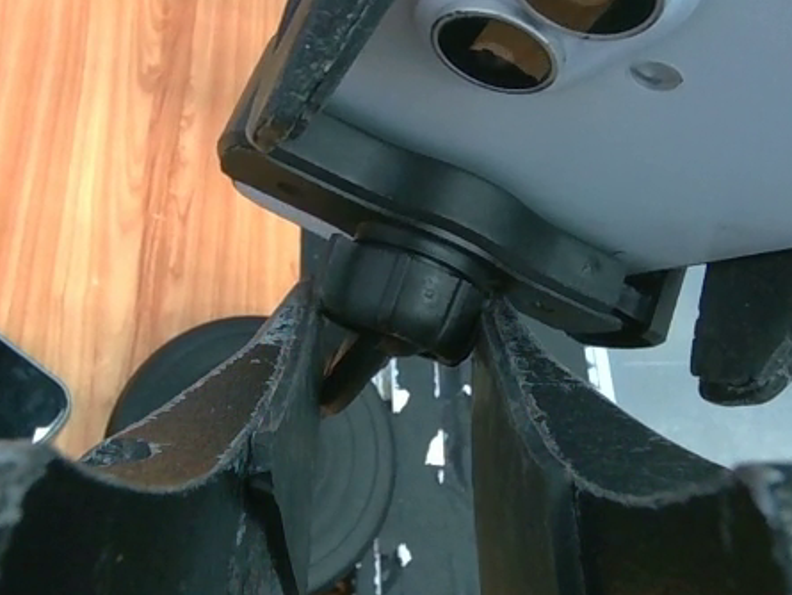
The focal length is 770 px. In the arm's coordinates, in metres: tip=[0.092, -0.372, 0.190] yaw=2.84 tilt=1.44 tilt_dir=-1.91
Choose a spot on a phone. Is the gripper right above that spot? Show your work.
Phone: at (646, 54)
Going straight down, the gripper lands at: (400, 303)
Error right in the picture ≈ 0.007 m
Error up in the picture ≈ -0.003 m
Picture right, in the arm's axes = (cos(yaw), sin(yaw)) = (cos(2.84), sin(2.84)) = (-0.955, 0.297)
Picture up, in the arm's axes = (-sin(yaw), cos(yaw)) = (-0.297, -0.955)
Move = error right × picture right + error up × picture up = 0.007 × (-0.955, 0.297) + (-0.003) × (-0.297, -0.955) = (-0.006, 0.005) m
Goal = tip + move = (0.092, -0.372) + (-0.006, 0.005) = (0.086, -0.367) m
Length of the move = √((-0.006)² + 0.005²) = 0.008 m
Lined up (within 0.02 m)? 0.008 < 0.02, so yes
